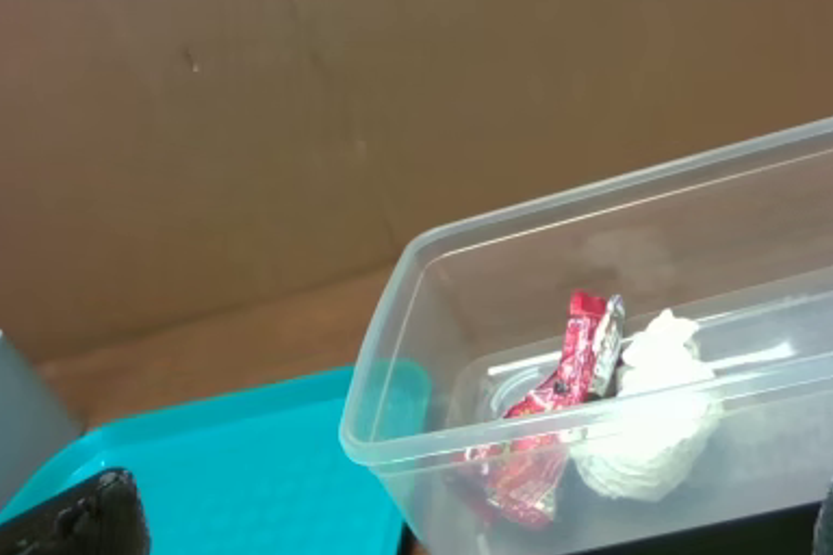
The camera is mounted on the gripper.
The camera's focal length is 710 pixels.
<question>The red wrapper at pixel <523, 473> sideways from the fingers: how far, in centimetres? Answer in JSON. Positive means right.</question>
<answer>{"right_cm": 1.6}</answer>
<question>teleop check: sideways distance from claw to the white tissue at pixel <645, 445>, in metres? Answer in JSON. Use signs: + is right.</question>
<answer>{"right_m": 0.057}</answer>
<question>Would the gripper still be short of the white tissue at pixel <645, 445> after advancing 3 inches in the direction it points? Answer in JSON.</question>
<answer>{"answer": true}</answer>
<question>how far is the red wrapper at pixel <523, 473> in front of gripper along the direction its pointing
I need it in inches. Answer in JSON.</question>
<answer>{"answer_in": 4.8}</answer>
